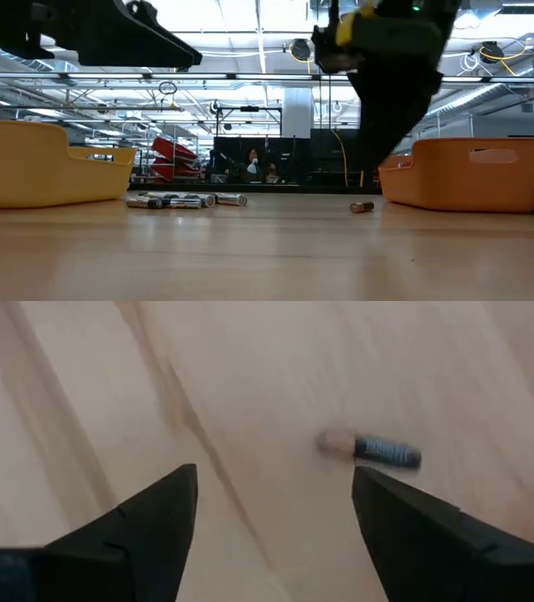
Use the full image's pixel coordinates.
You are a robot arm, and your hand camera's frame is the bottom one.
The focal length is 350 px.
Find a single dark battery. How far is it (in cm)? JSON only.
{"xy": [372, 449], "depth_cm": 15.2}
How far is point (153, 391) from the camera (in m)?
0.153
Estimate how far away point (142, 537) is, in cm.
6.2
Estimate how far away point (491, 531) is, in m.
0.065
